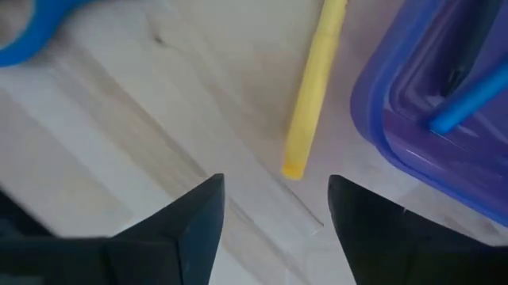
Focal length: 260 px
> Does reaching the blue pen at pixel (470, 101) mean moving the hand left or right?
right
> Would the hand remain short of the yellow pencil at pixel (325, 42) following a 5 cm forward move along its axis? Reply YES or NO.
NO
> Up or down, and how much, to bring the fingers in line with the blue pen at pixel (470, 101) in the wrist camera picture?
3.3 cm up
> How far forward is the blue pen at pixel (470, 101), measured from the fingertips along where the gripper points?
~1.7 cm
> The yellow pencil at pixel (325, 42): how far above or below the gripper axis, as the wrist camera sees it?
5.7 cm up
